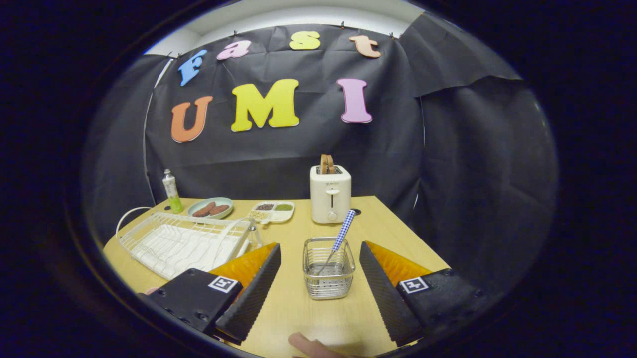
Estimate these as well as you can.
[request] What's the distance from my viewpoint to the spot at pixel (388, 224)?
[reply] 47.4 cm.
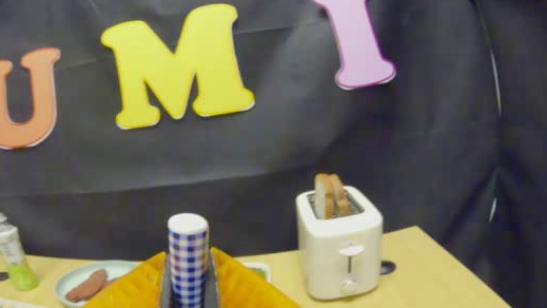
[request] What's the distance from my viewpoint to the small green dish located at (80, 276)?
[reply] 63.2 cm.
